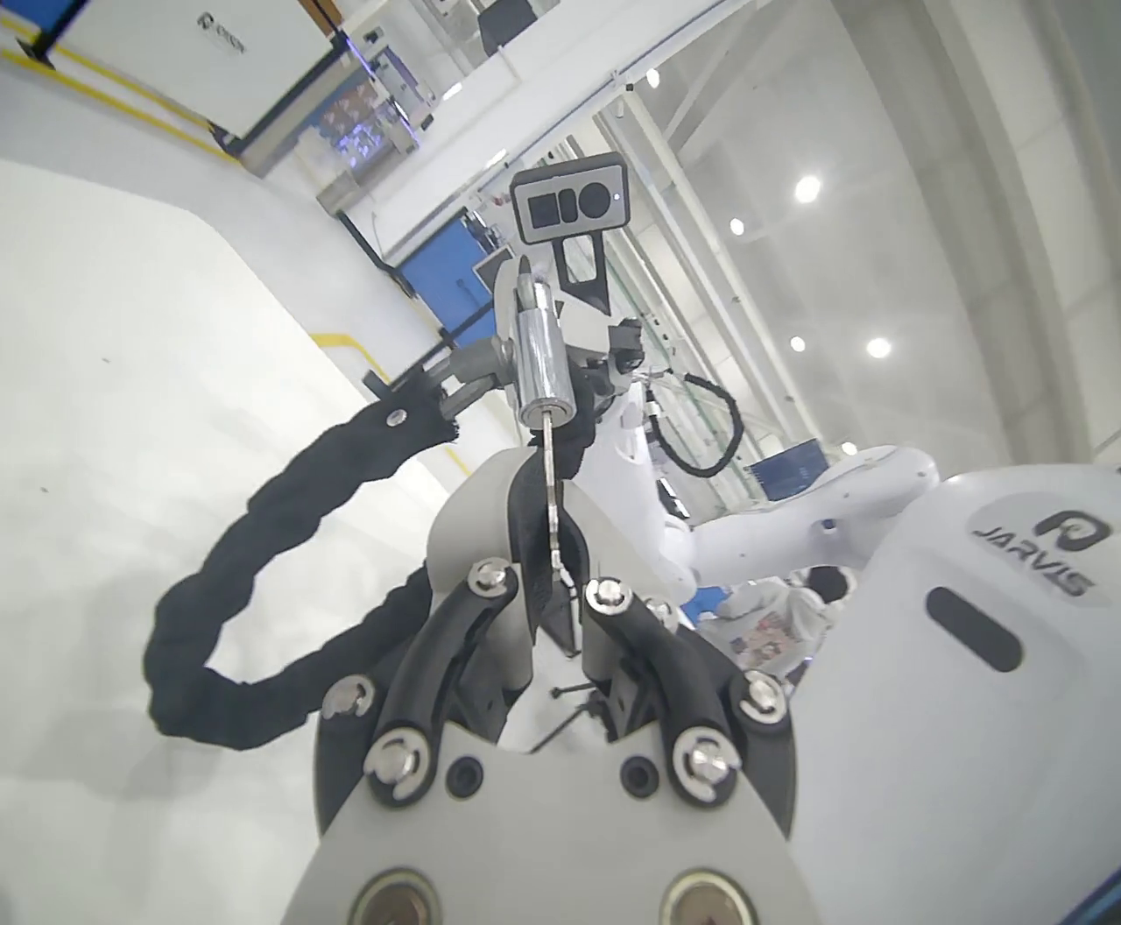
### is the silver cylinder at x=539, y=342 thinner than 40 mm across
Yep

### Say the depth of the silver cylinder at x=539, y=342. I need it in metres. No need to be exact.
Around 0.13 m.

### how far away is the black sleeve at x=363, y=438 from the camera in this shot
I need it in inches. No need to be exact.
6 in or so.

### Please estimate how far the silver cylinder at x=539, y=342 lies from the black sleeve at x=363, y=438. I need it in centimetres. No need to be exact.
~8 cm

